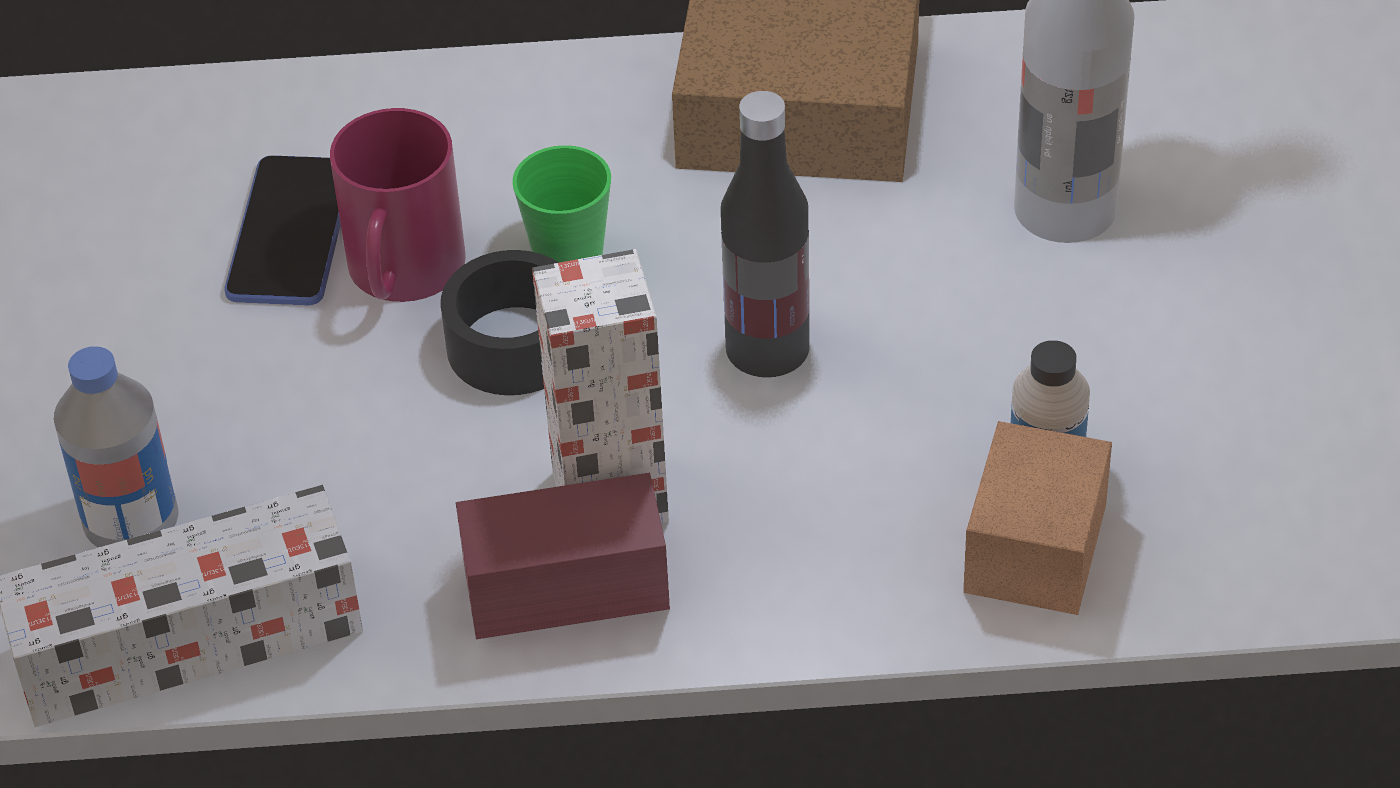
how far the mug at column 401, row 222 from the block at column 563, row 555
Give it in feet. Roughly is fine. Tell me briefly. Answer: About 1 foot.
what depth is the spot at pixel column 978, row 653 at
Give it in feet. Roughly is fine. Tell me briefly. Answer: Around 7 feet.
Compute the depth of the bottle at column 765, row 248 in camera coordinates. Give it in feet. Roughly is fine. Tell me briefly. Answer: Roughly 7 feet from the viewpoint.
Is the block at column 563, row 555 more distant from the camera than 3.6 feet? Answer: Yes.
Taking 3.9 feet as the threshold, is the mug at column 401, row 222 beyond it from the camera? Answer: Yes.
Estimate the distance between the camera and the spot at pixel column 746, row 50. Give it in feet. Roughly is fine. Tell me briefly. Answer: 8 feet, roughly.
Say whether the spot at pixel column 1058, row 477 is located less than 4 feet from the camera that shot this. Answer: No.
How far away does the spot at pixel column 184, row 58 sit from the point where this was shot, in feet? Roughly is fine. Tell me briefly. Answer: Roughly 12 feet from the viewpoint.
